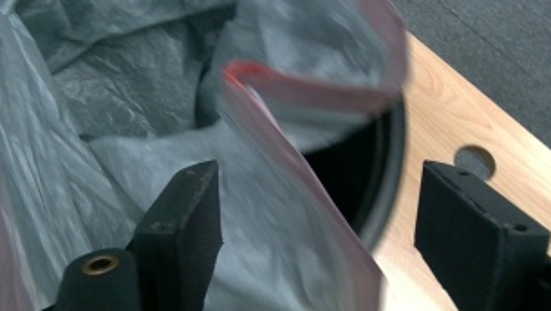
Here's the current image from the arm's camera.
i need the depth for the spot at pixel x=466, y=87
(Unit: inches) 19.9 inches
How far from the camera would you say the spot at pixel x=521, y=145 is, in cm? 47.1 centimetres
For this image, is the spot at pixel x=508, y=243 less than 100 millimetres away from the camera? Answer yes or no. yes
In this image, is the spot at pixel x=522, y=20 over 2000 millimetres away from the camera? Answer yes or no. no
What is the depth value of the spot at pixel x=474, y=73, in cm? 126.0 centimetres
